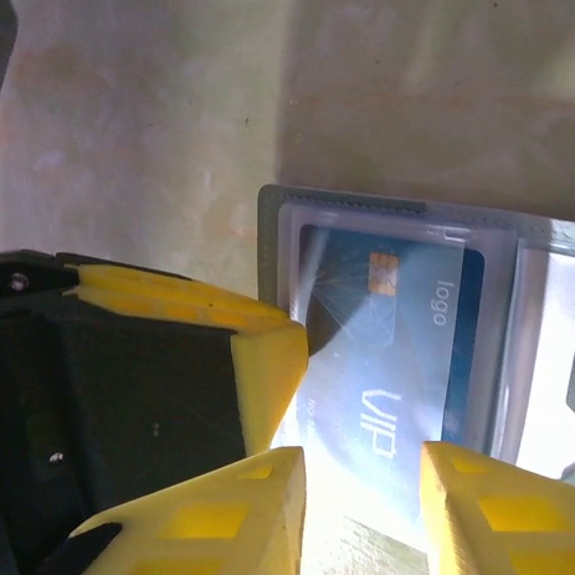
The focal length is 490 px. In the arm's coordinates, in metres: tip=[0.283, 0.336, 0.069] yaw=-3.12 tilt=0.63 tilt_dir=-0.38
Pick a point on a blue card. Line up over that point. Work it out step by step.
Blue card: at (388, 338)
Going straight down, the gripper lands at: (451, 385)
Error right in the picture ≈ -0.019 m
Error up in the picture ≈ 0.010 m
Picture right, in the arm's axes = (cos(yaw), sin(yaw)) = (cos(-3.12), sin(-3.12)) = (-1.000, -0.022)
Picture up, in the arm's axes = (-sin(yaw), cos(yaw)) = (0.022, -1.000)
Move = error right × picture right + error up × picture up = -0.019 × (-1.000, -0.022) + 0.010 × (0.022, -1.000) = (0.019, -0.010) m
Target = tip + move = (0.283, 0.336) + (0.019, -0.010) = (0.302, 0.326) m
Distance to move = √(0.019² + (-0.010)²) = 0.021 m
Lined up already (within 0.02 m)? 0.021 ≥ 0.02, so no
